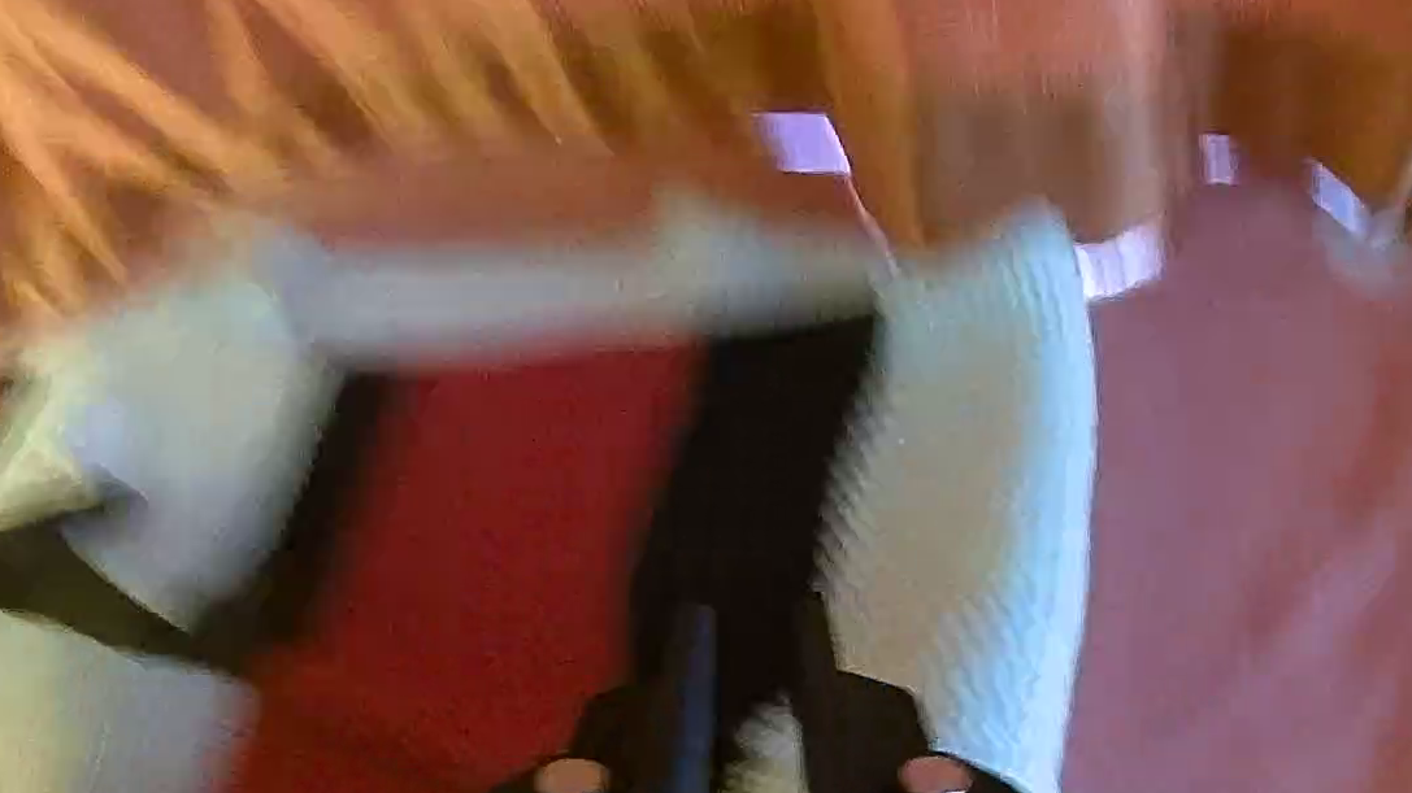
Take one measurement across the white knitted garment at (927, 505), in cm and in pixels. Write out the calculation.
Physical span ~ 6.0 cm
Endpoints: (831, 499), (1089, 517)
Apparent span = sqrt((1089 - 831)**2 + (517 - 499)**2) = 259 px
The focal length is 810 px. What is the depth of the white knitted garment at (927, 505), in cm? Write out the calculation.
Depth = focal length * physical span / apparent span = 810 * 6.0 / 259 = 18.8 cm
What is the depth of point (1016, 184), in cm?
23.6
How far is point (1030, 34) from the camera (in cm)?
20.1
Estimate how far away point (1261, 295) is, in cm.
22.1
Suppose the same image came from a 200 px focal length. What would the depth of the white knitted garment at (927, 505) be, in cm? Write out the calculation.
Depth = focal length * physical span / apparent span = 200 * 6.0 / 259 = 4.6 cm
